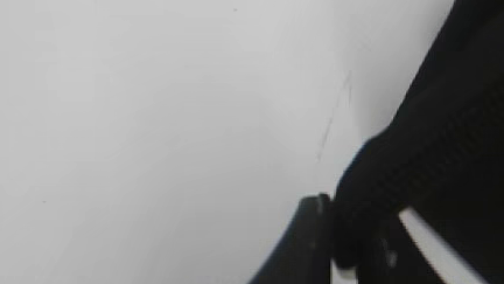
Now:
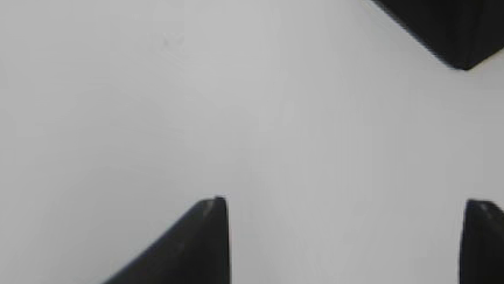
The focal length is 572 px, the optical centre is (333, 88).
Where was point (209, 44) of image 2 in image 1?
out of view
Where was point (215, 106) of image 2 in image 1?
out of view
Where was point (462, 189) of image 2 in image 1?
out of view
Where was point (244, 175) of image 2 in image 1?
out of view
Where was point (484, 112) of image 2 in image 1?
out of view
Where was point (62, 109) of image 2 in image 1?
out of view
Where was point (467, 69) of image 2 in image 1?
out of view
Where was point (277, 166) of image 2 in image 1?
out of view
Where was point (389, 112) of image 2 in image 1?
out of view
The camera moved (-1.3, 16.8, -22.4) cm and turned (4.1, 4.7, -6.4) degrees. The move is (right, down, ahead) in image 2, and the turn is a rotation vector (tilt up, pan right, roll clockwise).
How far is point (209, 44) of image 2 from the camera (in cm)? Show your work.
In image 1: out of view, so can't triangulate
Depth ~ 43.8 cm
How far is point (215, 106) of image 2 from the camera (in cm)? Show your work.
In image 1: out of view, so can't triangulate
Depth ~ 40.6 cm
